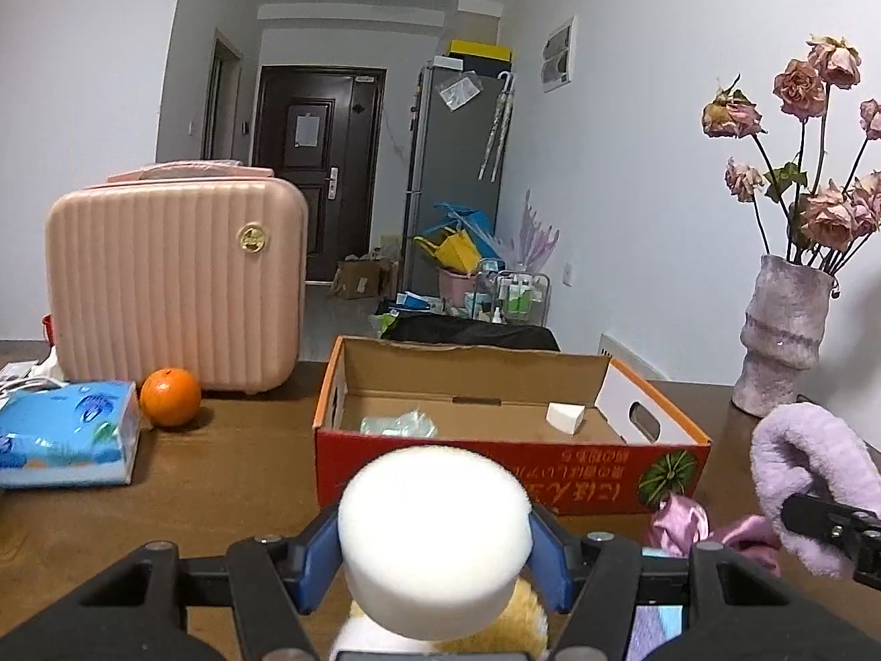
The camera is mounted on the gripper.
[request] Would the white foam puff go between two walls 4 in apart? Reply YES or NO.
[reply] YES.
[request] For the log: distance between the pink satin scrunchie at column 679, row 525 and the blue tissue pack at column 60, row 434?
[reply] Approx. 18.9 in.
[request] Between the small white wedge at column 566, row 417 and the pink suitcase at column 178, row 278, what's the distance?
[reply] Approx. 17.4 in.
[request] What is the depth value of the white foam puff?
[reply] Approx. 4.8 in.
